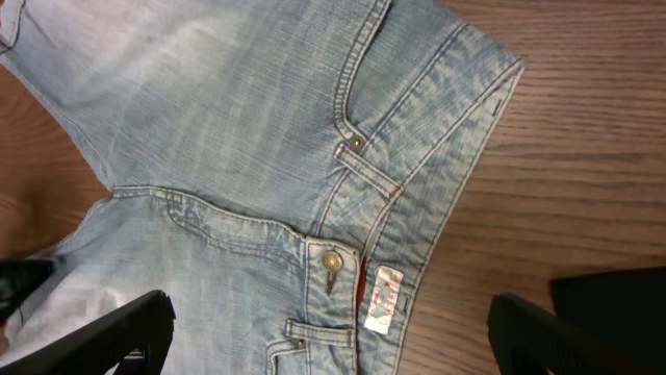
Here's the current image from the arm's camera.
Need the vertical delta between the gripper's pointing axis and the denim shorts seen at (278, 123) in end-effector coordinates. Give it in centimeters. Just the number. Positive means down.
-0.4
Along the gripper's forward direction, how far do the fingertips have left to the denim shorts seen at (278, 123)? Give it in centimeters. Just the number.
19.8
Looking at the image, is the denim shorts seen at (278, 123) situated on the gripper's left or right?
left
